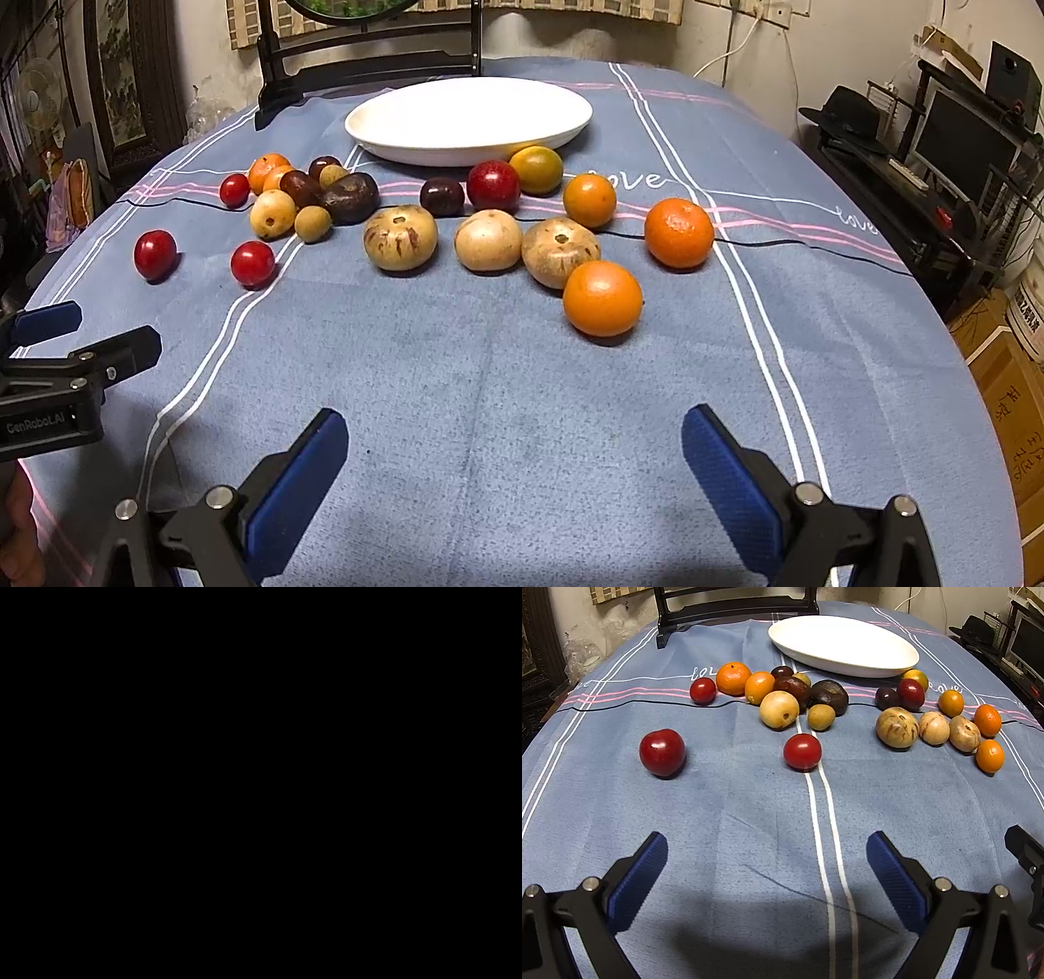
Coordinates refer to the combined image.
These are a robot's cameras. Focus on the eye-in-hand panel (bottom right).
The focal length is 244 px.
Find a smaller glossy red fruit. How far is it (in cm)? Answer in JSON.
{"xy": [802, 751], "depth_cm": 19.4}
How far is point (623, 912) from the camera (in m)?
0.060
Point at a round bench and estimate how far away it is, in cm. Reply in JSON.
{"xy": [751, 813], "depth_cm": 17.8}
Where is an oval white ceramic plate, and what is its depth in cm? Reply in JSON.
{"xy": [846, 645], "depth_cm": 38.9}
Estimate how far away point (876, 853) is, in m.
0.095
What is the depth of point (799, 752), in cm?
19.4
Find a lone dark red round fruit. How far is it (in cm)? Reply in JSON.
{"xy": [662, 751], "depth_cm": 18.5}
